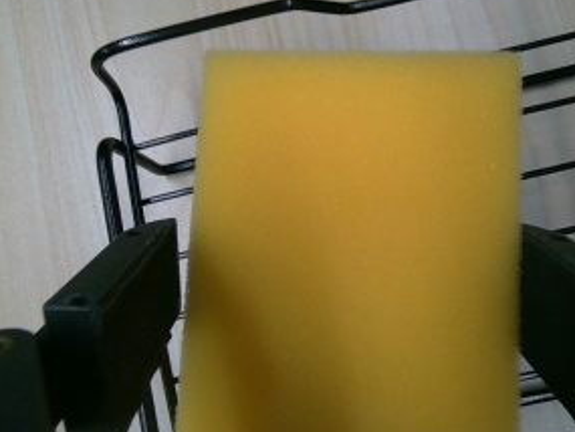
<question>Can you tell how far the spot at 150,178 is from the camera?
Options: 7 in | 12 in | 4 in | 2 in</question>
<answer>7 in</answer>
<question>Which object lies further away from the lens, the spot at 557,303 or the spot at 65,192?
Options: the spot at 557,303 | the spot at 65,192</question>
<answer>the spot at 65,192</answer>
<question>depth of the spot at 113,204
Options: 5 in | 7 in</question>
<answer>5 in</answer>
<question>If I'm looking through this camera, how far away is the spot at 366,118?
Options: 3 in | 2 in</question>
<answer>3 in</answer>
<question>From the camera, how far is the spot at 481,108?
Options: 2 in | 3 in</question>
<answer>3 in</answer>
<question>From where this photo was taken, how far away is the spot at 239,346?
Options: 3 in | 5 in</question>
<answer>3 in</answer>
